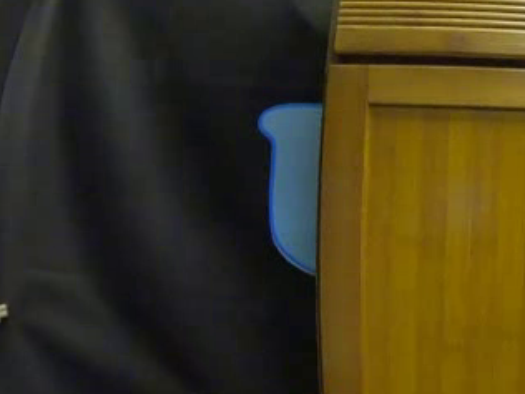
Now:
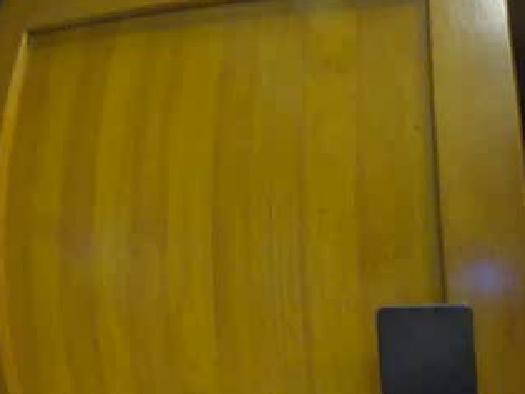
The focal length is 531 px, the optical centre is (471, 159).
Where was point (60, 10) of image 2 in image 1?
[397, 93]
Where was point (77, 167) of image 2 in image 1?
[429, 205]
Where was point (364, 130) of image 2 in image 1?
out of view
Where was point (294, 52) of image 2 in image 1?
out of view
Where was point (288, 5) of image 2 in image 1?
out of view
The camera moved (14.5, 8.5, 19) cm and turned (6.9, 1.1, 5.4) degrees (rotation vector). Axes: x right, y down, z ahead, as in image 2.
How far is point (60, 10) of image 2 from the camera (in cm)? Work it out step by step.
Same point in image 1: (397, 93)
Lens distortion: too large to triangulate
Depth by eye ≈ 20.4 cm
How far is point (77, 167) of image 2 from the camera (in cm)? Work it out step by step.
Same point in image 1: (429, 205)
Lens distortion: too large to triangulate
Depth by eye ≈ 19.2 cm
